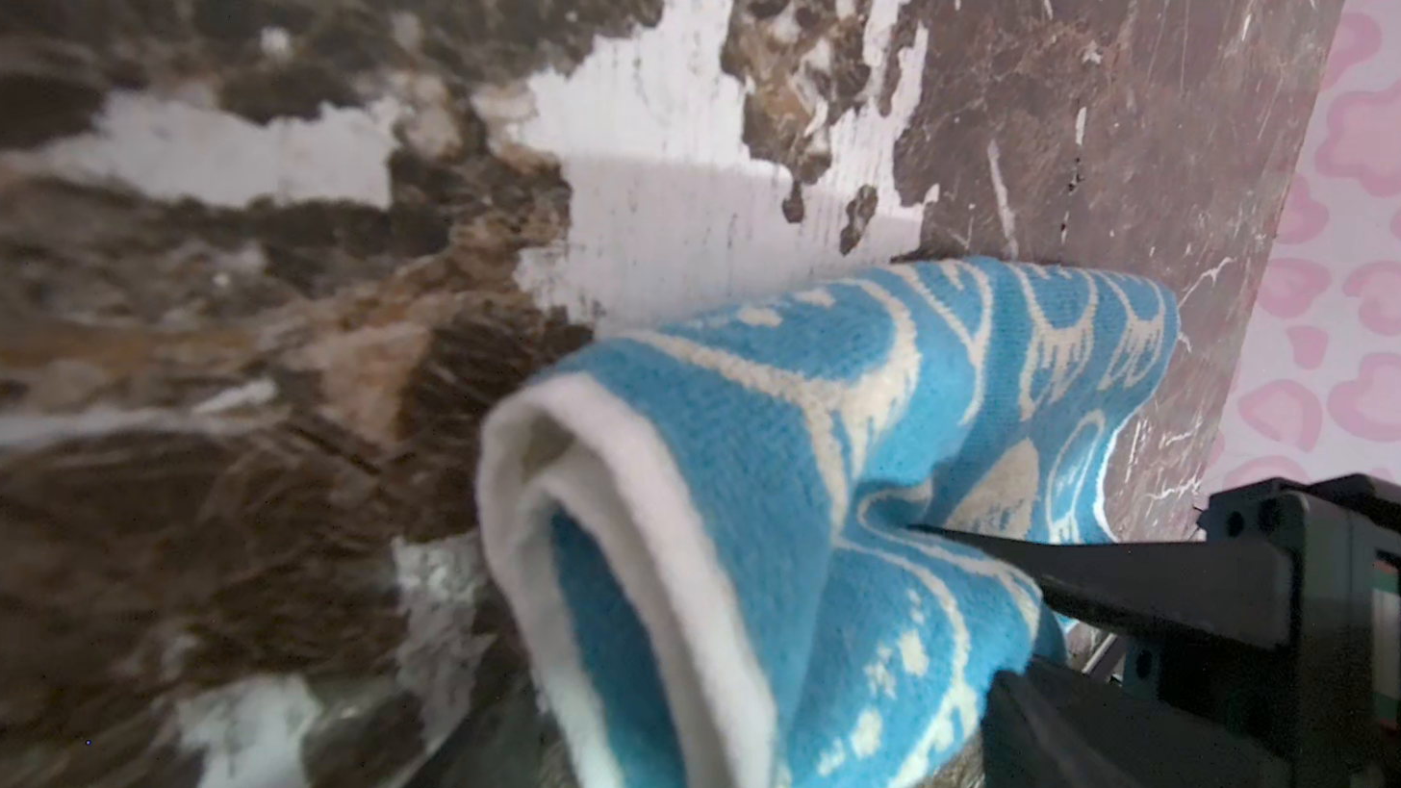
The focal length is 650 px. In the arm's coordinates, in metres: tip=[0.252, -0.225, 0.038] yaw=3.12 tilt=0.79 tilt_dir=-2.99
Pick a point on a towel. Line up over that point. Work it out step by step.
Towel: at (770, 645)
Going straight down, the gripper lands at: (747, 711)
Error right in the picture ≈ -0.005 m, ignoring height (the point only appears right of the landing spot because of the viewpoint)
Error up in the picture ≈ 0.021 m
Picture right, in the arm's axes = (cos(yaw), sin(yaw)) = (cos(3.12), sin(3.12)) = (-1.000, 0.022)
Picture up, in the arm's axes = (-sin(yaw), cos(yaw)) = (-0.022, -1.000)
Move = error right × picture right + error up × picture up = -0.005 × (-1.000, 0.022) + 0.021 × (-0.022, -1.000) = (0.005, -0.021) m
Target = tip + move = (0.252, -0.225) + (0.005, -0.021) = (0.257, -0.246) m
Length of the move = √(0.005² + (-0.021)²) = 0.022 m
Lined up already (within 0.02 m)? 0.022 ≥ 0.02, so no
